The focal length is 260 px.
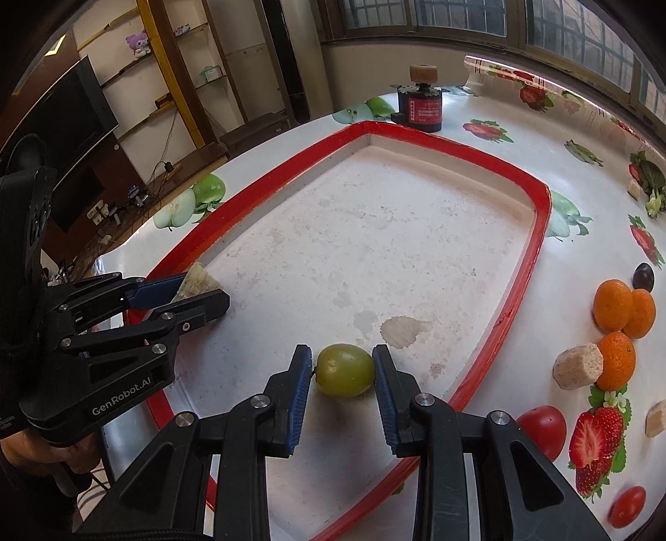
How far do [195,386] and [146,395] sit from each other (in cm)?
6.1

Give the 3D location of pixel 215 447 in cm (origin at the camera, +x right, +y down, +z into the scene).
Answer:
(-3.8, 5.0, 6.1)

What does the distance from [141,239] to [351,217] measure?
0.232m

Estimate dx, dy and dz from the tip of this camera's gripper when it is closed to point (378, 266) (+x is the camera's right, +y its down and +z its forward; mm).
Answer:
(24, -49, 32)

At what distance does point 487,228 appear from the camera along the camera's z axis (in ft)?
0.541

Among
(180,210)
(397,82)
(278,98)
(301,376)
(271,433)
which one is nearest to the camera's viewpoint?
(271,433)

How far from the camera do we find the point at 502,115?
294mm

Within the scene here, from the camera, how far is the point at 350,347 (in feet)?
0.375

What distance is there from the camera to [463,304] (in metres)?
0.138

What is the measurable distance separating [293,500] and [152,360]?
0.311ft

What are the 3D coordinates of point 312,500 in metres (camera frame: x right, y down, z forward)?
(-0.013, 0.105, 0.093)

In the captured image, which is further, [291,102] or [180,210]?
[291,102]

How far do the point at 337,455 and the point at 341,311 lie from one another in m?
0.080

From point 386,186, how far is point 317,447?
0.199 meters

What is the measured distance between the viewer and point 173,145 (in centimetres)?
138.8

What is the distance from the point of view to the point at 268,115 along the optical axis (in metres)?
1.278

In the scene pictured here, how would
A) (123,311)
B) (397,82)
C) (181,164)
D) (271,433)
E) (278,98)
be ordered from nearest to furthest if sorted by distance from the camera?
(271,433)
(123,311)
(397,82)
(181,164)
(278,98)

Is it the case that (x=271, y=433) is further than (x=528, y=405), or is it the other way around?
(x=528, y=405)

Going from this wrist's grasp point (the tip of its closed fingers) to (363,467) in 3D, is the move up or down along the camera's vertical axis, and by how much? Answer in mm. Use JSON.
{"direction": "down", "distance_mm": 50}

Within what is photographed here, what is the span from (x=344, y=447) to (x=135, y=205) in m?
1.900

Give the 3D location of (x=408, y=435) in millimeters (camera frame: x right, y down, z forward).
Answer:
(21, 45, 66)

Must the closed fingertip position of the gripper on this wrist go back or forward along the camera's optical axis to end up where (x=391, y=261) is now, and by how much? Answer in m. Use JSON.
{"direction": "forward", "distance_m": 0.033}

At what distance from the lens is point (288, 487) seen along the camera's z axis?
0.322 ft

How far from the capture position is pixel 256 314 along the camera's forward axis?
0.157 m

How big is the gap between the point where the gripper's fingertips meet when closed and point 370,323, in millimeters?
26

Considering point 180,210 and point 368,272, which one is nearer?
point 368,272

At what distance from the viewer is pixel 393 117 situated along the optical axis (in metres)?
0.268
